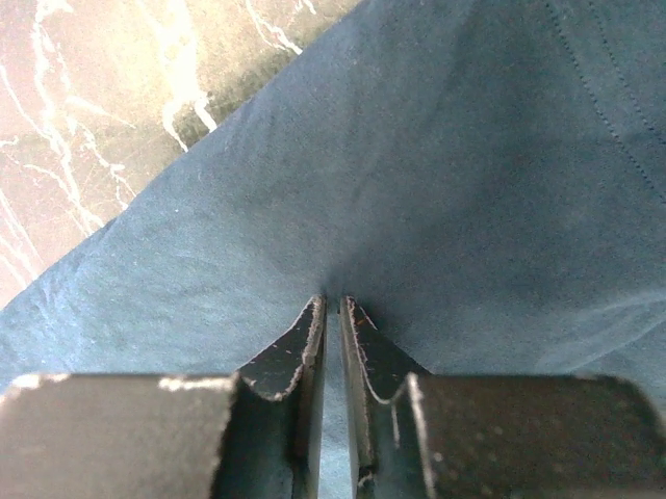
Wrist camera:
Query: What's the distance to point (42, 56) from the camera position (inches)?
Result: 6.3 inches
Query: Point (200, 285) further away than point (566, 298)? Write 1 for yes and 0 for no.
Result: 1
Query: Is point (84, 54) more distant from the camera than 10 inches? Write 1 for yes and 0 for no.
Result: 0
Query: From the camera, how far is point (285, 472) (inches)?
Result: 2.5 inches
